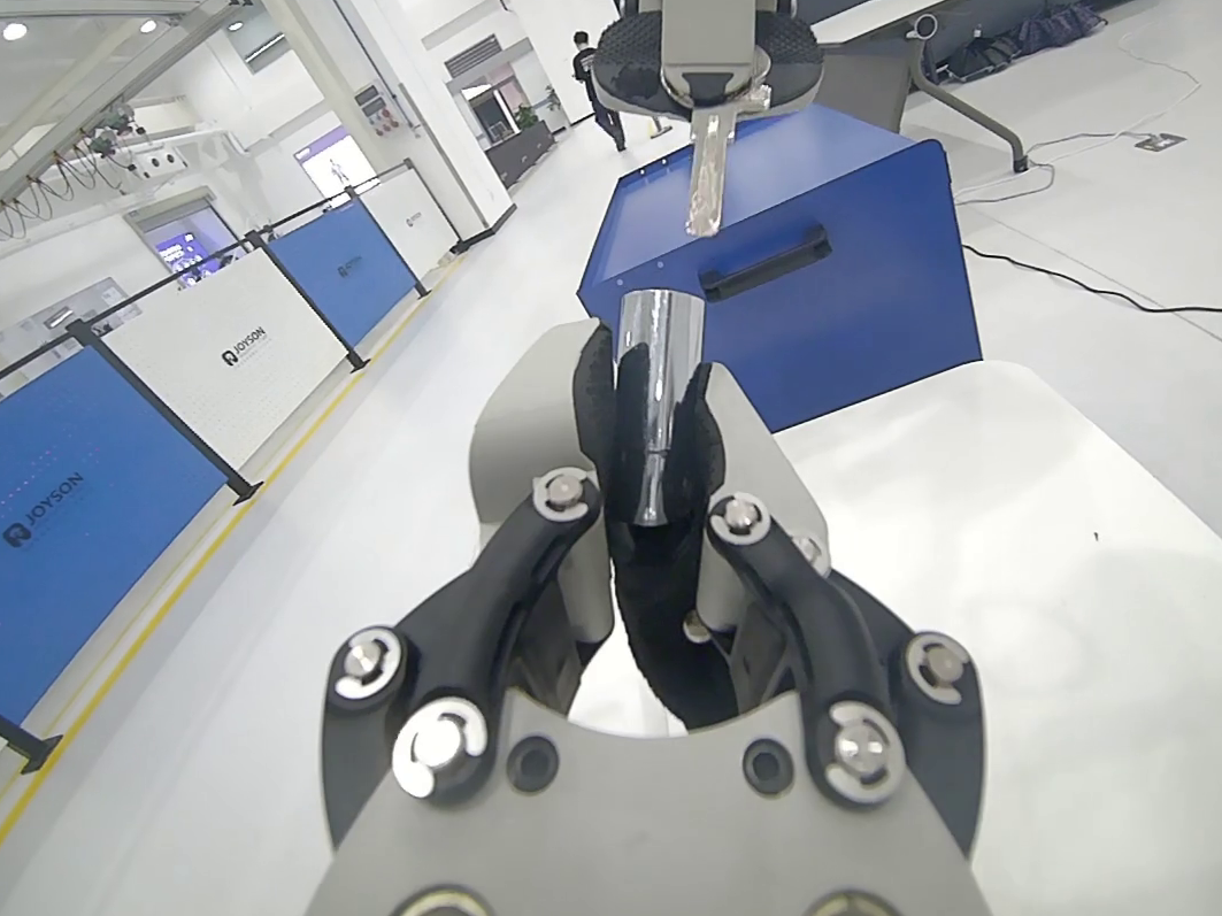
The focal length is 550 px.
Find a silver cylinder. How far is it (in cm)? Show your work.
Pixel: (660, 320)
Edge pixels: (650, 526), (662, 290)
Span in the image = √((662 − 650)² + (526 − 290)²) = 236 px
True span ≈ 5.0 cm
Depth = focal length × true span ÷ span in the image = 550 × 5.0 ÷ 236 = 11.7 cm
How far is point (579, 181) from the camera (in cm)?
610.5
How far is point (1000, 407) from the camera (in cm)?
50.7
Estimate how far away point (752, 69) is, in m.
0.124
